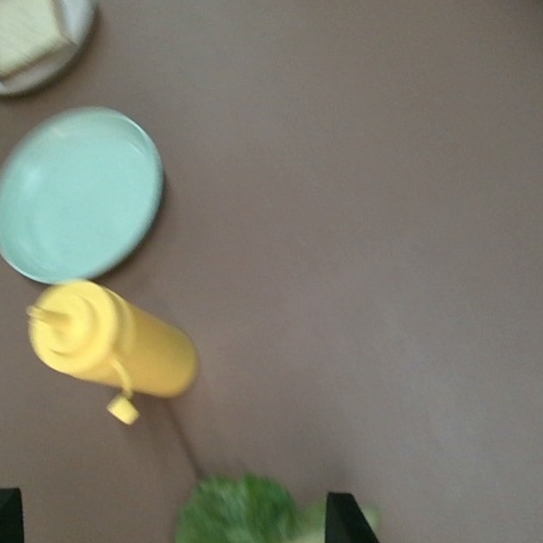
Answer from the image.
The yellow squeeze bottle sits 6.8 inches from the gripper's fingertips.
